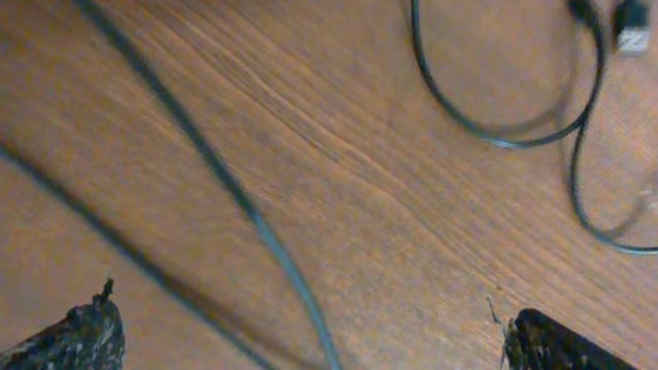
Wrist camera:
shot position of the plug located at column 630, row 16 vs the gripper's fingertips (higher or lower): higher
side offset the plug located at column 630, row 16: right: 6.6 inches
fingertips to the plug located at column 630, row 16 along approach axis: 7.5 inches
